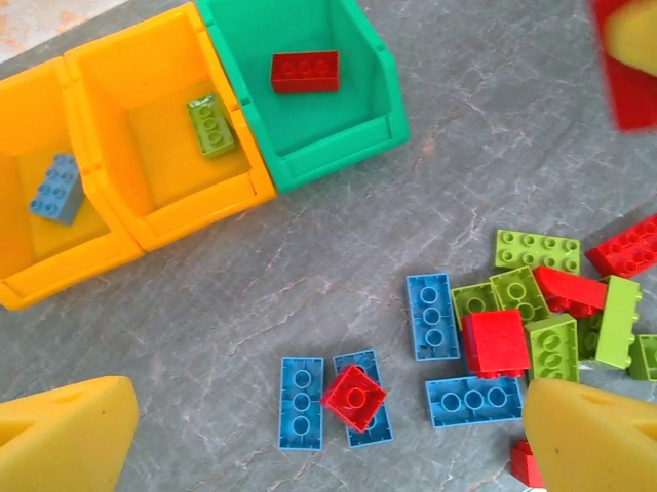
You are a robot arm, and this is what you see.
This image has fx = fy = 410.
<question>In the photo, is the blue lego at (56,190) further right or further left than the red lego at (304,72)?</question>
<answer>left</answer>
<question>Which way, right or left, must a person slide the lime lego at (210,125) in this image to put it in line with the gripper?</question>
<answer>right</answer>
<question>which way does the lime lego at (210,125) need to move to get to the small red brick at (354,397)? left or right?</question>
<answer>right</answer>
